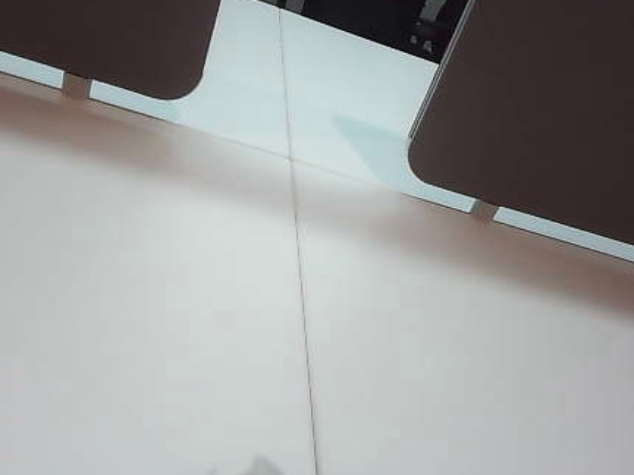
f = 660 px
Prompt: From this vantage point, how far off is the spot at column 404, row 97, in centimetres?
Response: 102.4 cm, roughly.

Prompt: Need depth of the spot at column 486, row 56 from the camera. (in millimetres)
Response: Looks like 591 mm.

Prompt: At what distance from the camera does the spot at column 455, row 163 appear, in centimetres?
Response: Maybe 64.4 cm.

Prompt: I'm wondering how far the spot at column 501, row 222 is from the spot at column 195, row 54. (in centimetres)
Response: Close to 34.5 cm.

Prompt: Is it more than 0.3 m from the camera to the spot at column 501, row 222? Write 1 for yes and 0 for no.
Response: 1

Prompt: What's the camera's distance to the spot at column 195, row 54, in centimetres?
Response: I'd say 58.1 cm.

